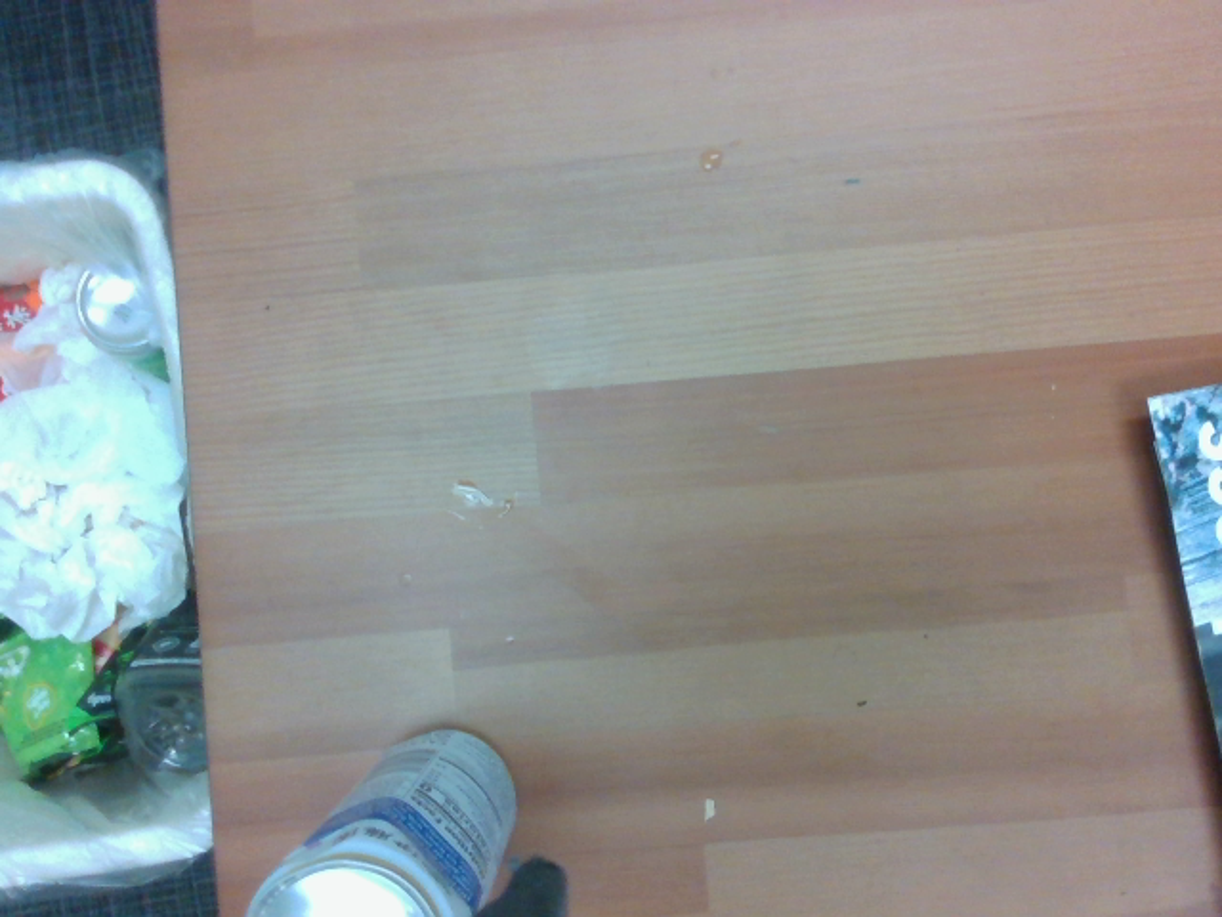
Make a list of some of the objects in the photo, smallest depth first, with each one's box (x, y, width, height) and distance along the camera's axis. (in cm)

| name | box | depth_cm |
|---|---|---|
| white trash bin | [0, 159, 212, 741] | 52.3 |
| green snack wrapper | [134, 350, 36, 32] | 58.4 |
| green snack wrapper | [0, 629, 103, 149] | 60.0 |
| crumpled white tissue | [0, 271, 187, 371] | 61.7 |
| red wrapper | [0, 281, 42, 120] | 63.4 |

